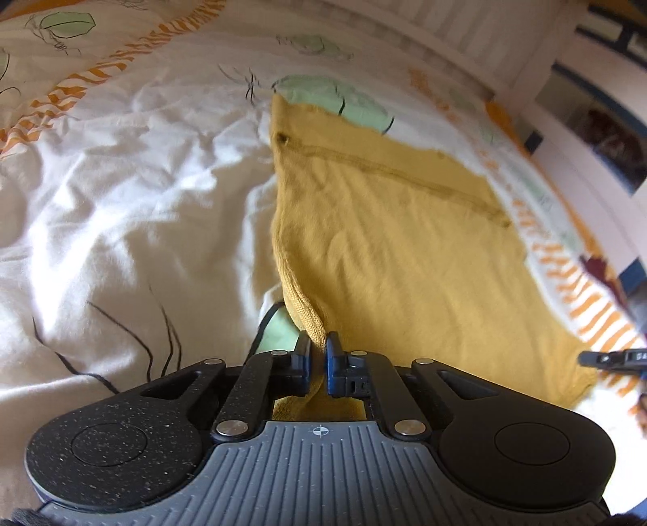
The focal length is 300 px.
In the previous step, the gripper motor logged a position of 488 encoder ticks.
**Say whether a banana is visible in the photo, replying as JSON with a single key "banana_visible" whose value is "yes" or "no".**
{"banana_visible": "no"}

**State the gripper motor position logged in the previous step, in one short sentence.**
The gripper motor logged a position of 488 encoder ticks.

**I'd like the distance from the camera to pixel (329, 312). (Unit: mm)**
191

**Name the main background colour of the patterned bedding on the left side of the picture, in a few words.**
White

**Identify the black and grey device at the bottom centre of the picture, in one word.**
Gripper

